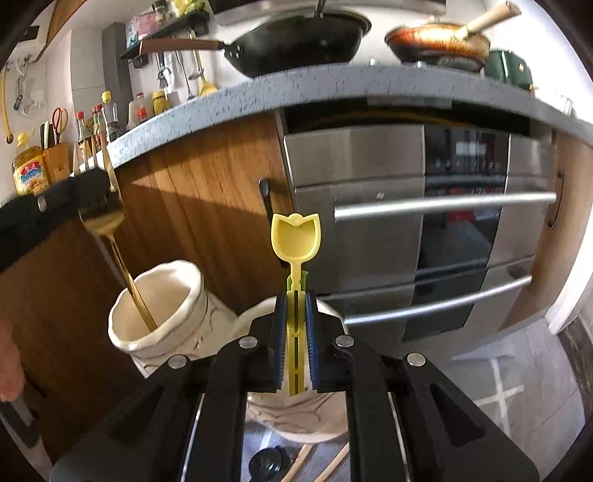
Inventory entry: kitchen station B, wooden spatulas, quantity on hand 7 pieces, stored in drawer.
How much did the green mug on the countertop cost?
Can't tell from the photo
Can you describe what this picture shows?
A gripper holds a yellow tulip-shaped utensil in a kitchen, with pale pots, a built-in steel oven and pans on a curved-looking grey countertop around it.
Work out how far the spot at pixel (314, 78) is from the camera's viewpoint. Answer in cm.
21.4 cm
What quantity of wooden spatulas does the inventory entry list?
The entry lists 7 pieces.
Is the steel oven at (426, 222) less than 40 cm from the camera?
Yes
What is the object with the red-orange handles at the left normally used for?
Cutting things
